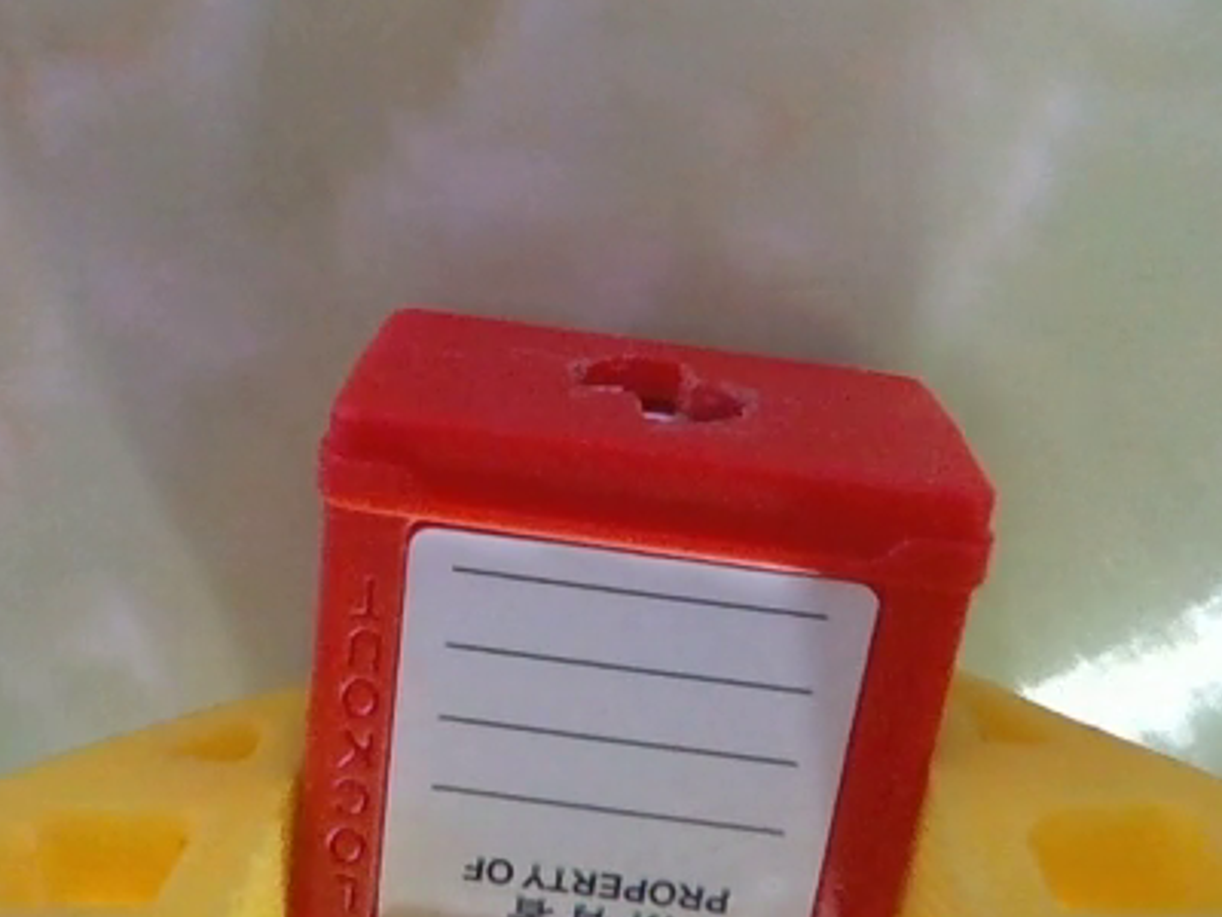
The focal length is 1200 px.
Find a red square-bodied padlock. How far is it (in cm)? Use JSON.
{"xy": [646, 597], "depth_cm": 6.8}
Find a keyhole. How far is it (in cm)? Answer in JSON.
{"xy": [658, 383], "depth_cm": 7.8}
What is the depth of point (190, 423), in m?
0.090
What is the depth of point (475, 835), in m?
0.072
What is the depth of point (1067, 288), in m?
0.086
